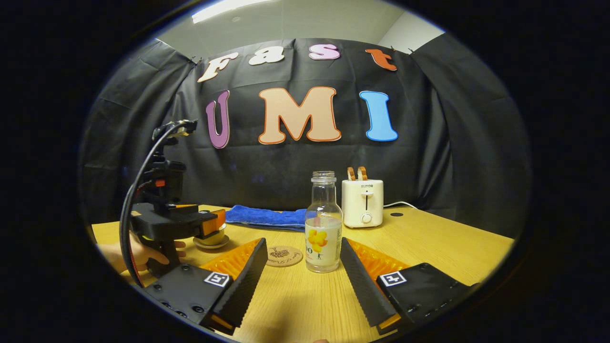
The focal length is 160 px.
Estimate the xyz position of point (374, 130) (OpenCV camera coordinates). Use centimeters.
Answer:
(37.9, -27.5, 73.2)

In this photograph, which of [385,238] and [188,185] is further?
[188,185]

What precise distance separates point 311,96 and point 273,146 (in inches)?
15.34

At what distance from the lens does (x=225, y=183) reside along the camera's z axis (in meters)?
0.80

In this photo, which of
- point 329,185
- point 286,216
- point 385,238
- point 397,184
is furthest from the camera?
point 397,184

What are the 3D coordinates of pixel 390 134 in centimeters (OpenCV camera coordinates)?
(47.7, -25.8, 72.5)

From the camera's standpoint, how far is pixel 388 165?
732 mm

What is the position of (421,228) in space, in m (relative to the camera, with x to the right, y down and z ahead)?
(0.425, 0.221, 0.402)

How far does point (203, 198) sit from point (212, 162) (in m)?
0.28

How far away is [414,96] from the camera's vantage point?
693mm

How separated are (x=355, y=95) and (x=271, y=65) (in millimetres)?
608

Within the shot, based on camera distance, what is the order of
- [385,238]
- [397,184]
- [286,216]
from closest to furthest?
[385,238] → [286,216] → [397,184]

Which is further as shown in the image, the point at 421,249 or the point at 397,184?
the point at 397,184

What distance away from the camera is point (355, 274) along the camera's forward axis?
9.1cm

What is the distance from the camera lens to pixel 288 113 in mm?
750

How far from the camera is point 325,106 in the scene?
2.422 ft

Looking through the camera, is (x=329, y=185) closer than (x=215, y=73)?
Yes

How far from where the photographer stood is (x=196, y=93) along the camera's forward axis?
0.82 meters

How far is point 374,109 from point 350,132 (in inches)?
8.96

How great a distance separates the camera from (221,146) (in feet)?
2.56

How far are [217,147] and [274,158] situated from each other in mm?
381

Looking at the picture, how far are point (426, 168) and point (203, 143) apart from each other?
1409 mm

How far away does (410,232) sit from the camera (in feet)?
1.29
